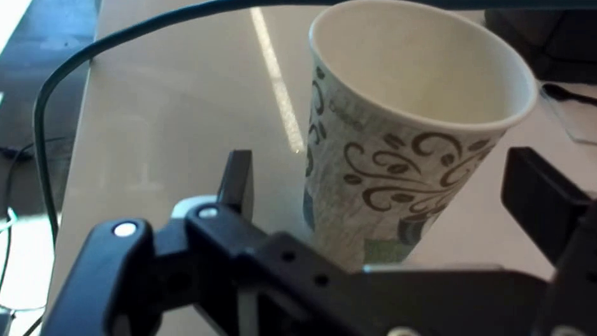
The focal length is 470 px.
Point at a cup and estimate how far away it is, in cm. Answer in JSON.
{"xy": [424, 85], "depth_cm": 21.0}
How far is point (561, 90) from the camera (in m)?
0.389
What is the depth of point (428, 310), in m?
0.083
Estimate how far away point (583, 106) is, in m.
0.382
